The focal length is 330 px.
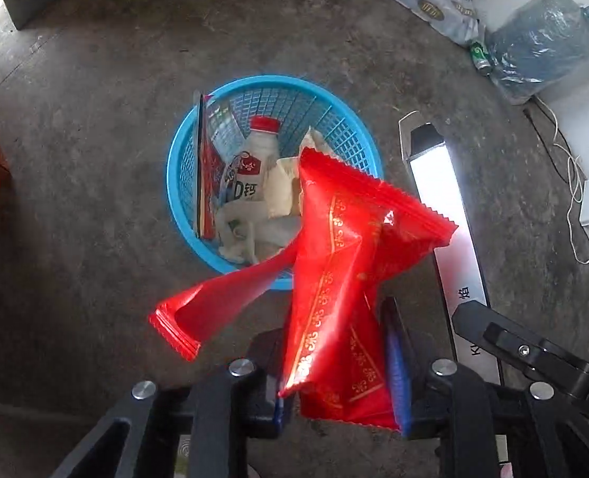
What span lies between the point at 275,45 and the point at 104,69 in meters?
0.37

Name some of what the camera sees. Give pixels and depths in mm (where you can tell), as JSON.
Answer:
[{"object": "blue mesh trash basket", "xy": [183, 145]}, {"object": "red cap", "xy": [264, 124], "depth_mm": 406}, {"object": "crumpled red snack wrapper", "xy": [342, 272], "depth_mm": 88}]

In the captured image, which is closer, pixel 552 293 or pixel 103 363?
pixel 103 363

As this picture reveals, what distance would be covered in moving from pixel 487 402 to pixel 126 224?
21.54 inches

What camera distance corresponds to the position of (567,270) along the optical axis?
2.742 feet

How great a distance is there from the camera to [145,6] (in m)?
0.54

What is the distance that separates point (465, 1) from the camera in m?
0.72

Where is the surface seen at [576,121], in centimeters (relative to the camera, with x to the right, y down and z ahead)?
(108.7, -46.5, 85.9)

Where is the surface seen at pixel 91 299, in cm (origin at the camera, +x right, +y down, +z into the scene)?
(-34.4, 10.2, 46.2)

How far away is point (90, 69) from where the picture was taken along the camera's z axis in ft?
1.61

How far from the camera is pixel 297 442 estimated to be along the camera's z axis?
524mm

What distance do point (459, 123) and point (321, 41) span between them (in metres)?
0.42

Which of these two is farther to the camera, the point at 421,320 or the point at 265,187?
the point at 421,320

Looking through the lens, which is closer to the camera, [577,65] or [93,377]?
[93,377]

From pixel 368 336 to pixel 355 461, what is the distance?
2.087 feet

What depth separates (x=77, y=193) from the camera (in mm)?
472

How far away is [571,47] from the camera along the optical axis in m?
0.54

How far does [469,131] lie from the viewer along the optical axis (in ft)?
2.45
